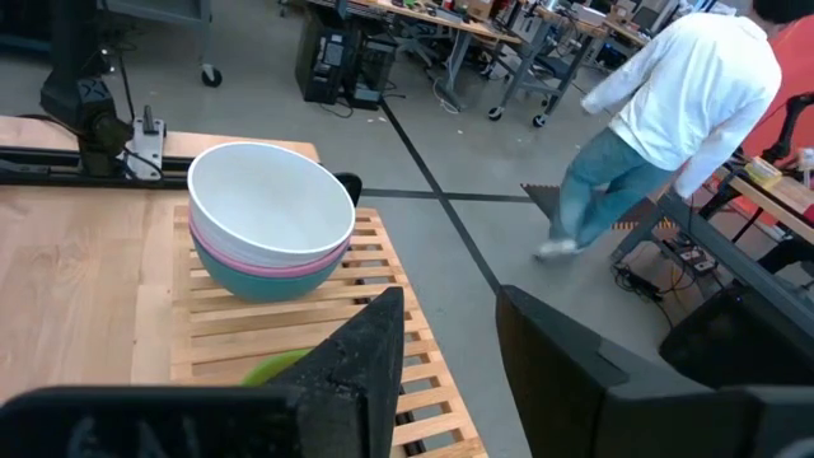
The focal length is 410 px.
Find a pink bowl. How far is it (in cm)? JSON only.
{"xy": [255, 265], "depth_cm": 33.6}
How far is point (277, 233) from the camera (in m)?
0.425
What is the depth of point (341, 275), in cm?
47.8
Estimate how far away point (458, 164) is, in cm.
303.5
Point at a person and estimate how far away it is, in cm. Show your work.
Location: (662, 115)
Edge pixels: (616, 70), (715, 169)
Size in pixels = √((715 − 616)² + (169 − 70)²) = 140 px
Actual size ≈ 59.3 cm
Depth = focal length × actual size ÷ size in pixels = 410 × 59.3 ÷ 140 = 173.7 cm
